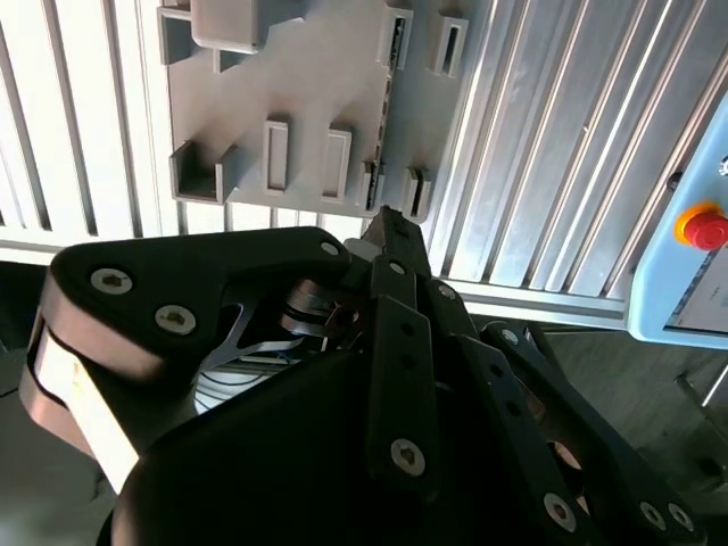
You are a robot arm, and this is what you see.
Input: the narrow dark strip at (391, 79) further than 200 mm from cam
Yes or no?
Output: Yes.
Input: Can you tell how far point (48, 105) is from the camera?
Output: Approx. 337 mm.
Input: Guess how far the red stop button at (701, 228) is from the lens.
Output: Approx. 340 mm.
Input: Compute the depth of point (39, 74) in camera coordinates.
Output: Approx. 325 mm.
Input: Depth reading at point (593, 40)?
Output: Approx. 317 mm.
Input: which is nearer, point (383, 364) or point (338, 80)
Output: Point (383, 364).
